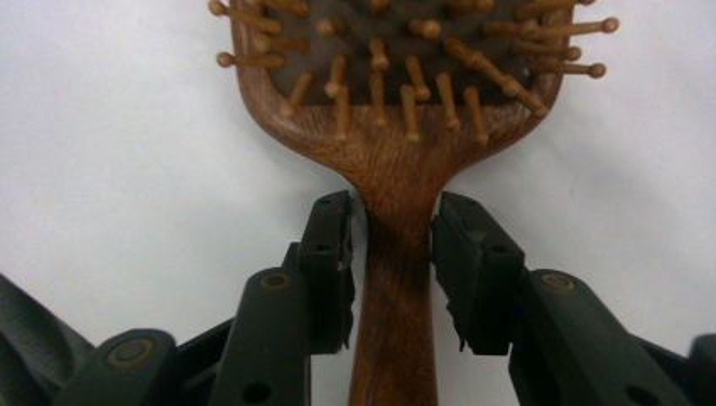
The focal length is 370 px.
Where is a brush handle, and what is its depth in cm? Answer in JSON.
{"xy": [394, 364], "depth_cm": 8.9}
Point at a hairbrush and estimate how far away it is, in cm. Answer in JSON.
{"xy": [395, 87], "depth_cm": 7.2}
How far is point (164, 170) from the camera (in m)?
0.105
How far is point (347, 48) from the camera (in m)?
0.068
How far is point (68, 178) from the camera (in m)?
0.105
